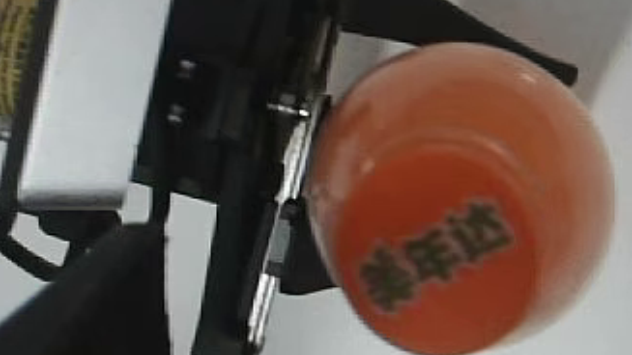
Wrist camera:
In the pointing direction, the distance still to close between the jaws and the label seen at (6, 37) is 148 millimeters.
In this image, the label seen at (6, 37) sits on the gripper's left.
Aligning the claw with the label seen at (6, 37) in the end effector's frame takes 110 millimeters to the left and 21 millimeters down.
